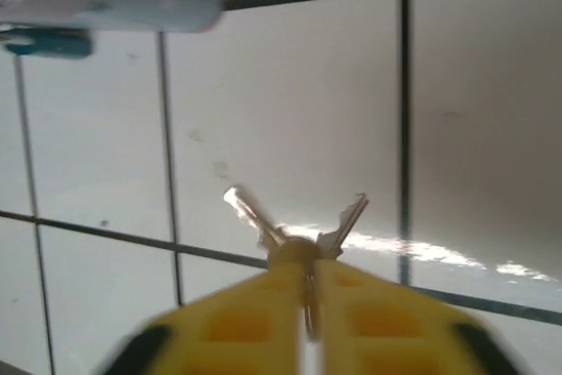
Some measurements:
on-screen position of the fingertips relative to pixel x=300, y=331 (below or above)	above
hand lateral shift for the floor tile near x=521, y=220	2.5 in right
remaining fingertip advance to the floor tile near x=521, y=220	1.1 in
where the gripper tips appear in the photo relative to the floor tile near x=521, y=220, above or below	below
